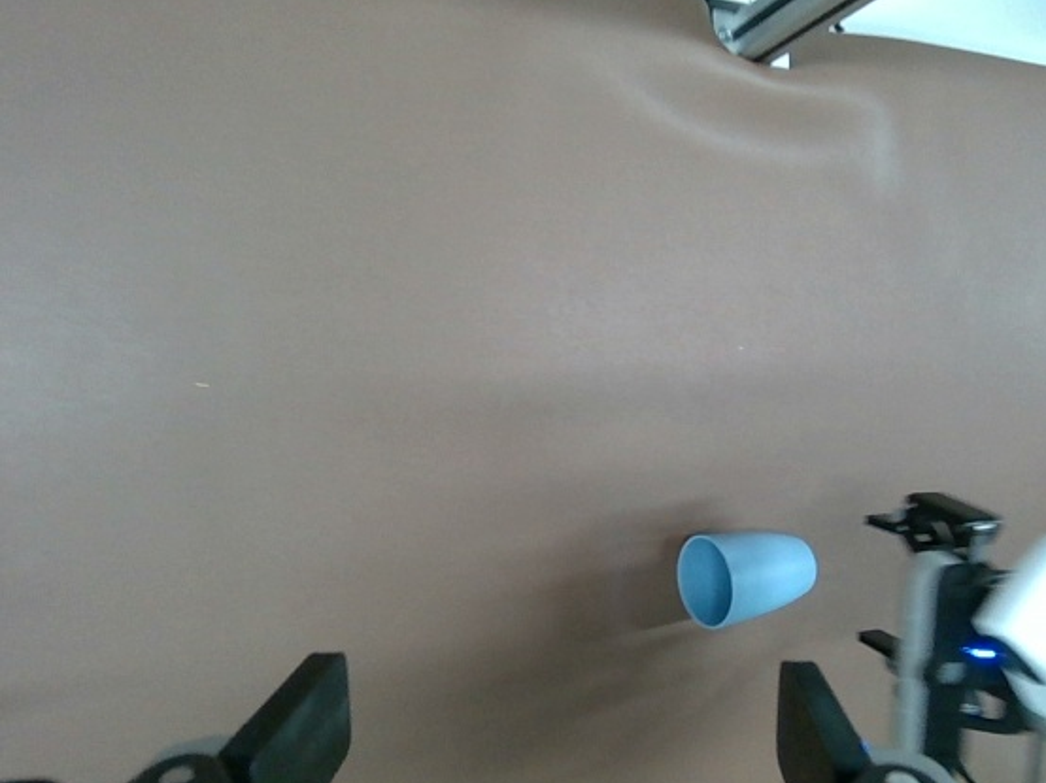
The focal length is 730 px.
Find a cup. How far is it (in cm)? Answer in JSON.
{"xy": [746, 578], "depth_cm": 57.4}
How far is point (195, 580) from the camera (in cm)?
48.8
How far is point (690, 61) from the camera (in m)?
0.62
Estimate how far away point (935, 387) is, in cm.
76.5
